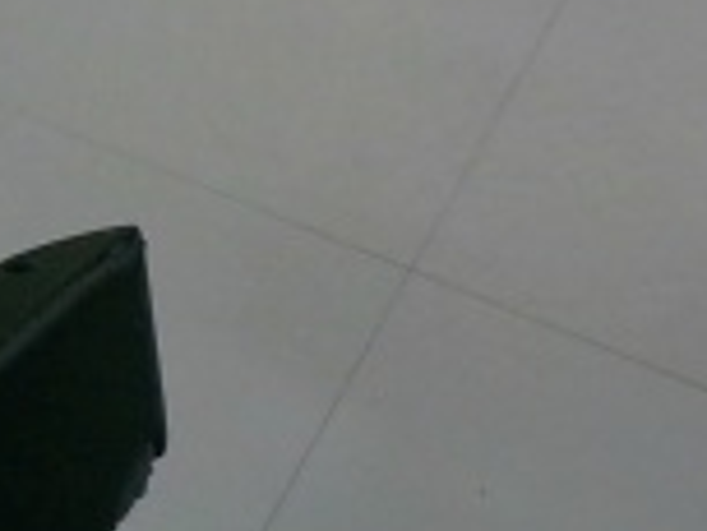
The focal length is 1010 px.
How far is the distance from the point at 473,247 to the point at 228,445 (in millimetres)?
64

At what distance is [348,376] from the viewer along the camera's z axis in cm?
21.1

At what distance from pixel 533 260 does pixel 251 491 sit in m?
0.073

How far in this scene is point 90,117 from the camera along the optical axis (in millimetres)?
259

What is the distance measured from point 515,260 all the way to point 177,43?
0.351 ft

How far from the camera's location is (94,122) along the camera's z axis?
258 millimetres

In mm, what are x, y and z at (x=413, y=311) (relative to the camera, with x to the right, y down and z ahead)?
(13, 10, 213)

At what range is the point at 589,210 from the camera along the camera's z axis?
211 millimetres

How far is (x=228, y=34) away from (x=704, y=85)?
11.8 cm

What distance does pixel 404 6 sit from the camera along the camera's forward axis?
0.813 feet

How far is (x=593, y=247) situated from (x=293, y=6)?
0.102 meters

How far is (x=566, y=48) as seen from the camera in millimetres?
230

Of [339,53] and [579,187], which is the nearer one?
[579,187]

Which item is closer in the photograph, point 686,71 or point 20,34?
point 686,71

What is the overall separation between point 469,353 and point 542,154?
0.048 meters

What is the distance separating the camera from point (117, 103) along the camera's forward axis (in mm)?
258

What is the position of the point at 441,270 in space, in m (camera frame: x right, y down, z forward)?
(0.019, 0.001, 0.215)

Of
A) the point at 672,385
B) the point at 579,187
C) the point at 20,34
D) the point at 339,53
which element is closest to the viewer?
the point at 672,385

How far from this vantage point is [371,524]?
0.197 metres

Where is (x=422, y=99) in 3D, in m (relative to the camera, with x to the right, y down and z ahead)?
(0.017, -0.039, 0.235)

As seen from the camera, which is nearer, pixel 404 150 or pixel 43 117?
pixel 404 150

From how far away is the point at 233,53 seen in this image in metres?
0.256

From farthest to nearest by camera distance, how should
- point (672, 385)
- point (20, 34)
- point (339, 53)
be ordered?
1. point (20, 34)
2. point (339, 53)
3. point (672, 385)
